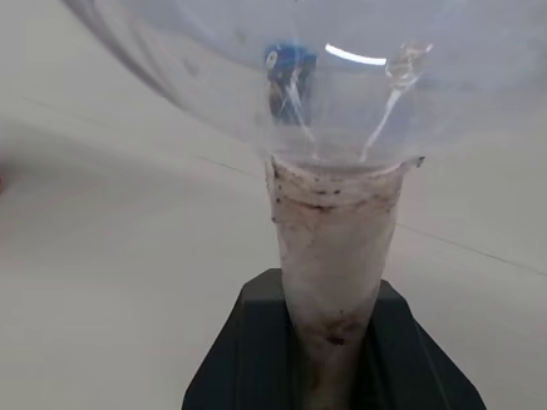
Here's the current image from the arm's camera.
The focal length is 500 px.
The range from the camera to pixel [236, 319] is 7 centimetres.
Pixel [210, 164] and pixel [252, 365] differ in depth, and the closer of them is pixel [252, 365].
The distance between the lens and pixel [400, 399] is 6 centimetres.
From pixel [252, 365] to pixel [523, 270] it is 16 centimetres.
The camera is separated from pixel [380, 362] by 7 centimetres.
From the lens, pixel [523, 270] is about 18 centimetres away.
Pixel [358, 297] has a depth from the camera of 7 centimetres.
